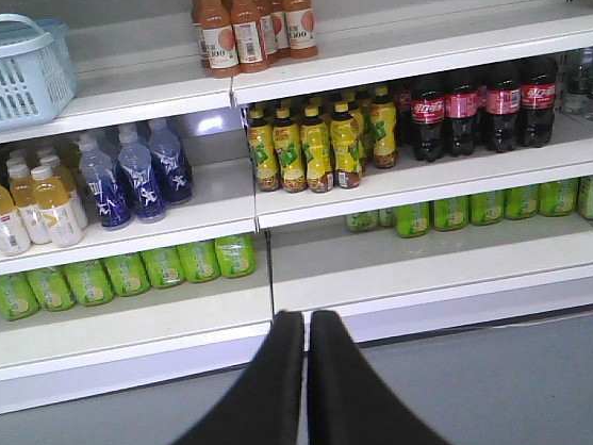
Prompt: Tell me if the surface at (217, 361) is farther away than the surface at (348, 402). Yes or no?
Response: Yes

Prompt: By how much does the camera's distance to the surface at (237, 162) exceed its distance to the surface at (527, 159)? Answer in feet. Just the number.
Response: 0.8

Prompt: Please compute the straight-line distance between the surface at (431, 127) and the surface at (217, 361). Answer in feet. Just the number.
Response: 2.6

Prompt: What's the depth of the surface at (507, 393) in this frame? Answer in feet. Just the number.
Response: 3.9

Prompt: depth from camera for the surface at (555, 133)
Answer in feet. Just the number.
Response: 4.5

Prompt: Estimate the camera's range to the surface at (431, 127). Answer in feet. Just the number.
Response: 4.2

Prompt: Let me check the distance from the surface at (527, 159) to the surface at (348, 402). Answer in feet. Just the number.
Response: 4.3

